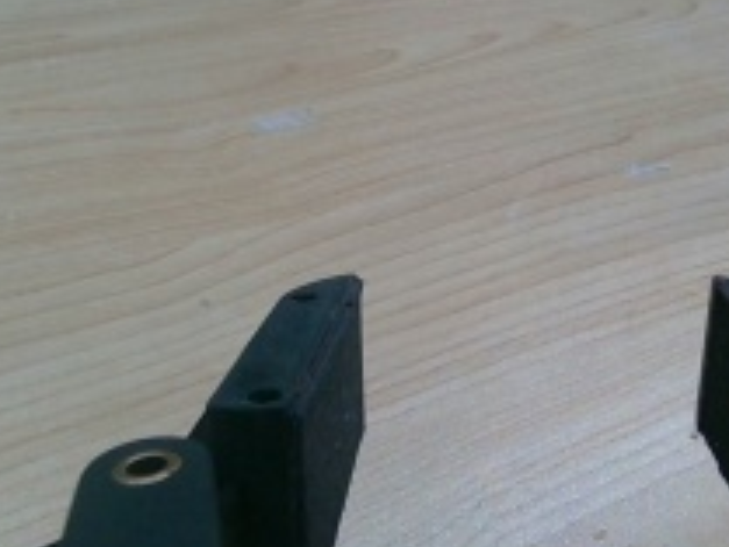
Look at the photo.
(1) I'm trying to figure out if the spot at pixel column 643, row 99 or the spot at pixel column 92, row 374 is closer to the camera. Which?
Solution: The spot at pixel column 92, row 374
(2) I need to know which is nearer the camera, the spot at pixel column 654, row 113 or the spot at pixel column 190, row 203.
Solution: The spot at pixel column 190, row 203
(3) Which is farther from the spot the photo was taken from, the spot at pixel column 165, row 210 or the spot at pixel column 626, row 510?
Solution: The spot at pixel column 165, row 210
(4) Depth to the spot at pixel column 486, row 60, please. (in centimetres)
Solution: About 30.9 centimeters
